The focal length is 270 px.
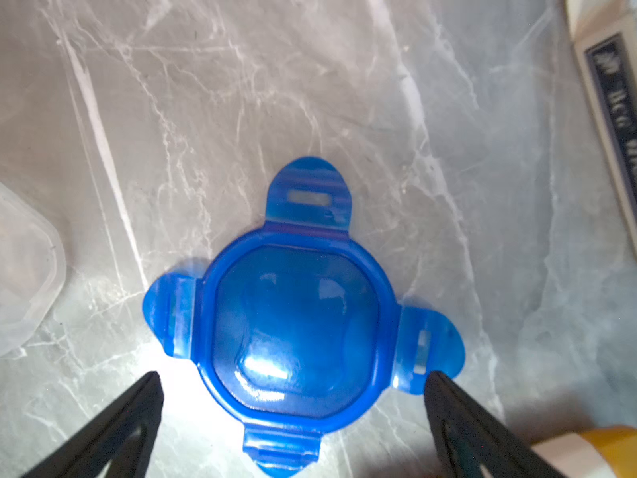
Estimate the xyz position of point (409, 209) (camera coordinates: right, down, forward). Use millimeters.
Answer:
(37, -11, 114)

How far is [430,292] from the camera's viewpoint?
119 mm

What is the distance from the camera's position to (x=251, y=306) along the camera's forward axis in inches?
4.39

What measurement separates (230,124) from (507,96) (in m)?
0.110

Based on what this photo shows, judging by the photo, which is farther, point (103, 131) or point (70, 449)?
point (103, 131)

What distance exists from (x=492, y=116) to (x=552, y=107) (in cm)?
2.3

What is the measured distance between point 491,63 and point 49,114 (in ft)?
0.592

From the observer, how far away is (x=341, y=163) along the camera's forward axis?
11.1 cm

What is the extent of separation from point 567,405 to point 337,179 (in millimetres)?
136

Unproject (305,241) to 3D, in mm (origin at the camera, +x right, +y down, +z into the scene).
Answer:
(-6, 1, 109)

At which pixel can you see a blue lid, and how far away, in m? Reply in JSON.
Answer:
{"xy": [297, 327], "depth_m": 0.114}

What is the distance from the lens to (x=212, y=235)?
111 mm

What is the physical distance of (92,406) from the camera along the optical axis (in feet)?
0.384

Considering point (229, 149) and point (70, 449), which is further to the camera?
point (229, 149)

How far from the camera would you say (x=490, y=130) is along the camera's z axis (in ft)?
0.369

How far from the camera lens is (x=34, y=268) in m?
0.108

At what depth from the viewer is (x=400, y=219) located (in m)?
0.115
